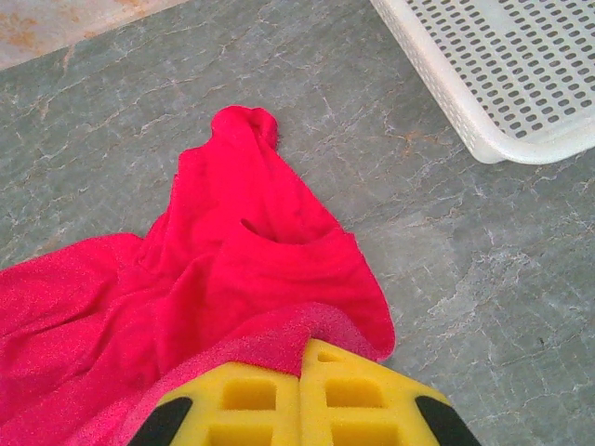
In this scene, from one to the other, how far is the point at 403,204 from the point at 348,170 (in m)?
0.062

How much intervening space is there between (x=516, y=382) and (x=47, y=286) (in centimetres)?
43.0

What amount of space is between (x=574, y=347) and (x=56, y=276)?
1.527ft

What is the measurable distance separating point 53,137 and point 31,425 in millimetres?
299

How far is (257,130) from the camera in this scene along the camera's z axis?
35.5cm

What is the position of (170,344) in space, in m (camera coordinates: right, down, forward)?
(-0.108, 0.103, 0.299)

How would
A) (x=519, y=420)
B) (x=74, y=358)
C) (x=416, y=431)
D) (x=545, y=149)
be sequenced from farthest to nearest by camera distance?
(x=74, y=358)
(x=519, y=420)
(x=545, y=149)
(x=416, y=431)

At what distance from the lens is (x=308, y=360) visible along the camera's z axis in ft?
0.255

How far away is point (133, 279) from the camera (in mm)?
337

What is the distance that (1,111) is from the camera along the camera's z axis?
44.0 centimetres

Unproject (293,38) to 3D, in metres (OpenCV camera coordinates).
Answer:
(-0.009, -0.200, 0.398)

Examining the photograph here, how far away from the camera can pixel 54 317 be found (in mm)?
338

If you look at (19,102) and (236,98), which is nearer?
(236,98)

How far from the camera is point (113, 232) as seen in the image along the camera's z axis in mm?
374

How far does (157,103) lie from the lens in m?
0.405

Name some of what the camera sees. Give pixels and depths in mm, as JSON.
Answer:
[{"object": "t-shirt", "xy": [251, 270], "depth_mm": 312}]

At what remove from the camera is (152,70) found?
418 millimetres

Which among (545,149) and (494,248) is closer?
(545,149)
